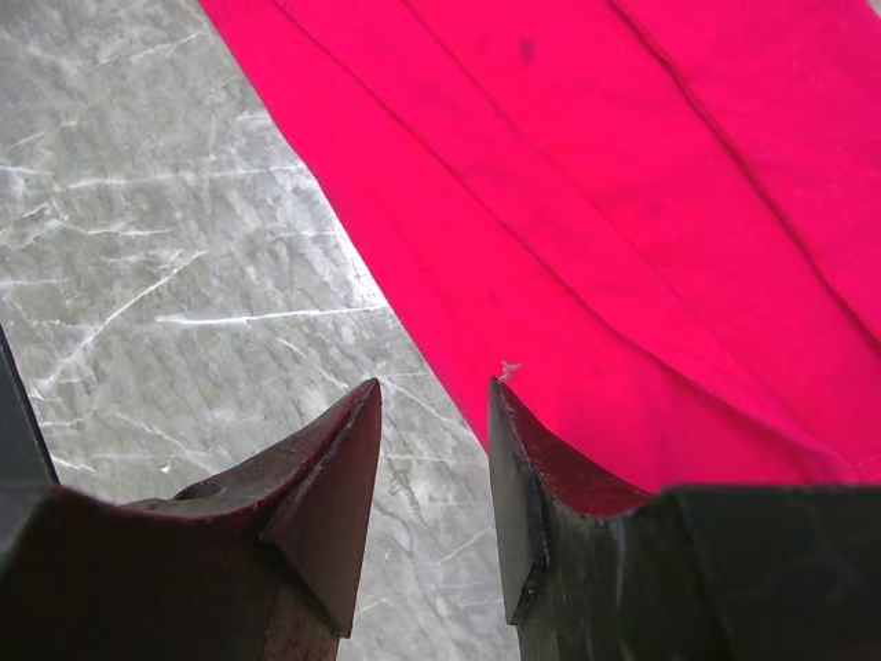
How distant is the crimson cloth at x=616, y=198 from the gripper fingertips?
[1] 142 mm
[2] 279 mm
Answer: [1] 142 mm
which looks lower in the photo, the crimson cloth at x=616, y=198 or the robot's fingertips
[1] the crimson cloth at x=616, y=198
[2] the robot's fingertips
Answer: [2] the robot's fingertips
